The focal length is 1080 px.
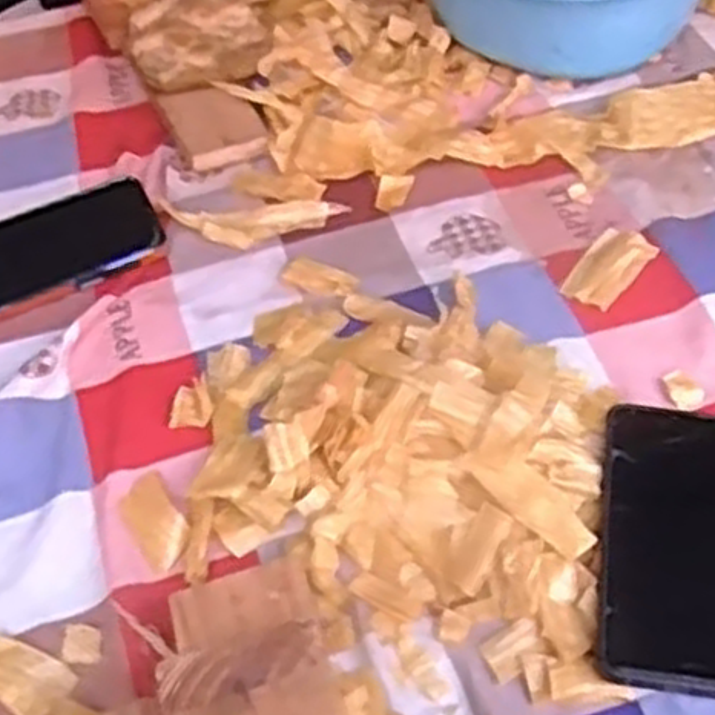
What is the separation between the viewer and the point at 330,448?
0.58 metres

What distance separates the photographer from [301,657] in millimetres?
440

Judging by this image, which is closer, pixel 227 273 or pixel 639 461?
pixel 639 461

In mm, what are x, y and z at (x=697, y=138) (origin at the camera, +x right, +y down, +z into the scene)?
(240, -155, 746)

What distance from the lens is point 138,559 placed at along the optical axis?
1.911ft

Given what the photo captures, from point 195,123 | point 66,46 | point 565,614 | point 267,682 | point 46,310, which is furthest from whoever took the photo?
point 66,46

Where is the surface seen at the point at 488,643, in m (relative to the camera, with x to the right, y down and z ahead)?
(0.064, 0.139, 0.527)

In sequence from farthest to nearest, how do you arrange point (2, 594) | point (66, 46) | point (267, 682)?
1. point (66, 46)
2. point (2, 594)
3. point (267, 682)

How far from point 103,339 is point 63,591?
0.563 feet

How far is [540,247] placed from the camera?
703 millimetres

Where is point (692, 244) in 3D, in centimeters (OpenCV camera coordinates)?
(21.4, -7.2, 67.4)

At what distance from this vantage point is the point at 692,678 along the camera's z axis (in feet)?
1.62

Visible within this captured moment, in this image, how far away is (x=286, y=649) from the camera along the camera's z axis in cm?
44.1

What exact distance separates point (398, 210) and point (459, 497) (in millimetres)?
243

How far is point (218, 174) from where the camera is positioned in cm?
77.7

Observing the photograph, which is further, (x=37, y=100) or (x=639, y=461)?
(x=37, y=100)

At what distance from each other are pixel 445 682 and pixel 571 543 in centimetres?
9.1

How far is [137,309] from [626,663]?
0.38m

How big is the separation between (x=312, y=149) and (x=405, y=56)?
133mm

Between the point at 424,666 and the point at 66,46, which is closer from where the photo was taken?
the point at 424,666

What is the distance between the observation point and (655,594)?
51.1cm

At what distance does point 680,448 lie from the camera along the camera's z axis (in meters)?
0.56

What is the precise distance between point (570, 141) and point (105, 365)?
35.4 centimetres
